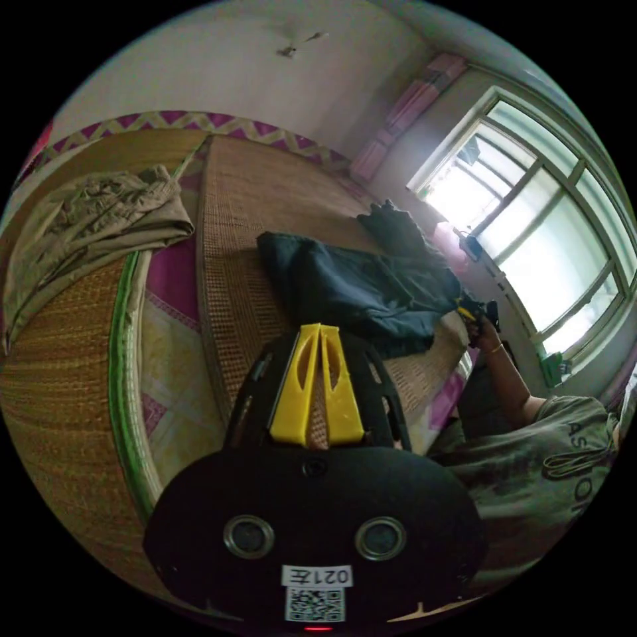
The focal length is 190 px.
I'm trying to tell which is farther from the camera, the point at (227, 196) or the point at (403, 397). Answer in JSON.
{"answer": "point at (227, 196)"}
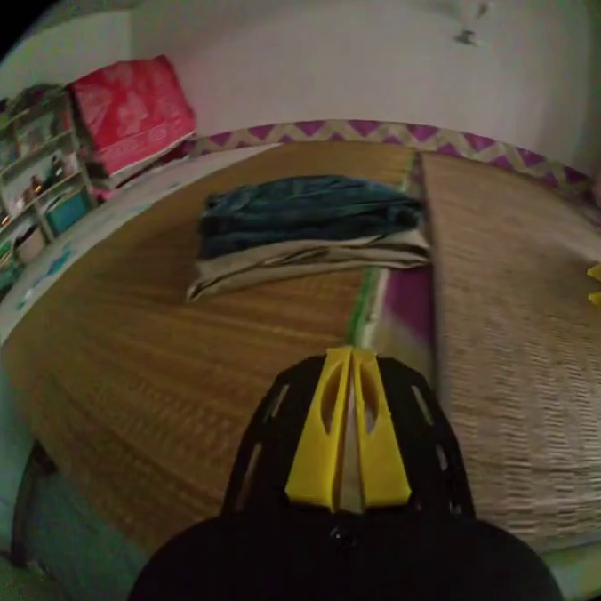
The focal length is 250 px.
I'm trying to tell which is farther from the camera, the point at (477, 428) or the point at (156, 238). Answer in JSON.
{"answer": "point at (156, 238)"}
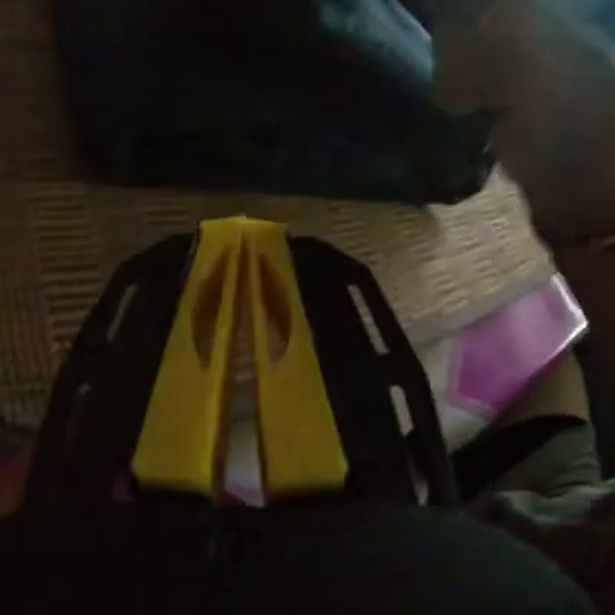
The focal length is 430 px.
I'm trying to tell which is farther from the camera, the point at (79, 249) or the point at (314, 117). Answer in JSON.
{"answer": "point at (314, 117)"}
